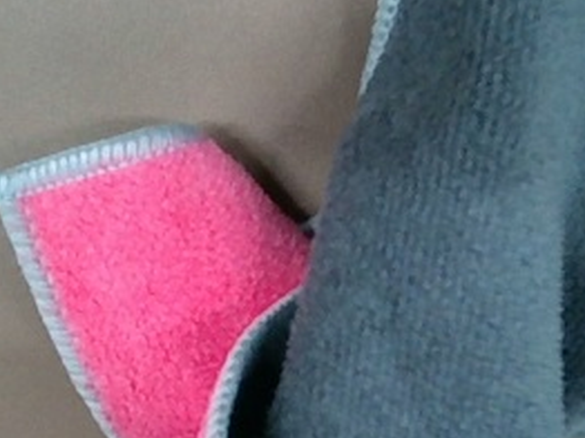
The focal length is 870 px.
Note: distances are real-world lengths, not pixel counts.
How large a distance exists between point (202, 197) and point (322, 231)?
0.033 m

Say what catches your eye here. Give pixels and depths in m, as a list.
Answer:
- towel [503, 338]: 0.142 m

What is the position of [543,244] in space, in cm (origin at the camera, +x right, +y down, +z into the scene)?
(4.2, 0.4, 14.7)

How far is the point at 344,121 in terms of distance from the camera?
0.184 meters

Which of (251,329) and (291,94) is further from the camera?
(291,94)

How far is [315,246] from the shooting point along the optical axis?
15.4 cm

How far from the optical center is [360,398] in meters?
0.143

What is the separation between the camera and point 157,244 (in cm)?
17.5

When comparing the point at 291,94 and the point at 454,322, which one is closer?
the point at 454,322

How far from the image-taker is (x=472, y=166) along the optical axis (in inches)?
5.69

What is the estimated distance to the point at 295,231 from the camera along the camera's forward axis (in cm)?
18.3

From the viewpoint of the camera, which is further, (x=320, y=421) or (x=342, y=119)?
(x=342, y=119)

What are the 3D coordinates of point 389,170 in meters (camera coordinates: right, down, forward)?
(0.016, -0.008, 0.148)

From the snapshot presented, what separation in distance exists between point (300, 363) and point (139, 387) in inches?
1.87

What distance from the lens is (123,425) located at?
0.184 m

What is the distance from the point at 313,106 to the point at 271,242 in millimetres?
30

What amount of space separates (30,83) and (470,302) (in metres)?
0.106

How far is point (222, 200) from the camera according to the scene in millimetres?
176
